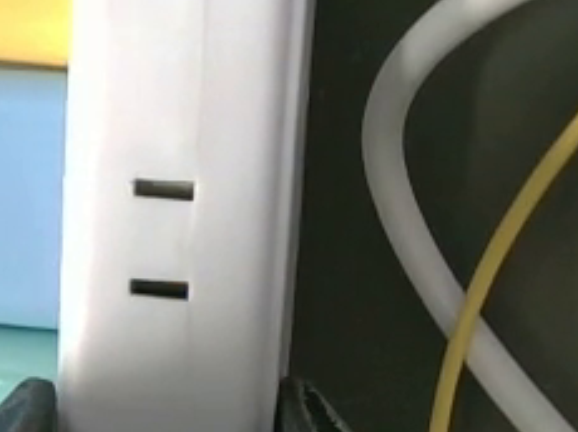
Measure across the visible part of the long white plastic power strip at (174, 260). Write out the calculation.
Actual size ≈ 3.0 cm
Endpoints: (67, 256), (293, 265)
Apparent size = √((293 - 67)² + (265 - 256)²) = 226 px
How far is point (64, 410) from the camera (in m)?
0.134
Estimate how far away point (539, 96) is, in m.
0.155
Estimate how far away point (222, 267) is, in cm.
12.7
